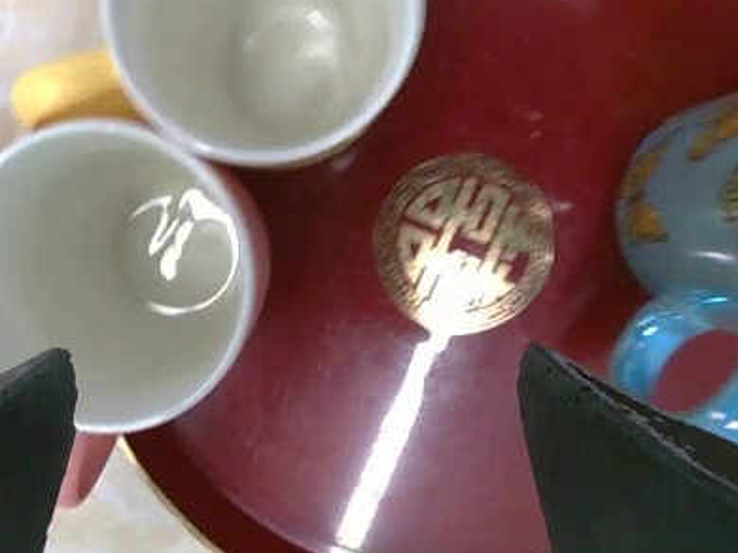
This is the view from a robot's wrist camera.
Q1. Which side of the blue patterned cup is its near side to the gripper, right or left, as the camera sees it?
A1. Left.

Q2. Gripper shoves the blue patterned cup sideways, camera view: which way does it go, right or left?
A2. Right.

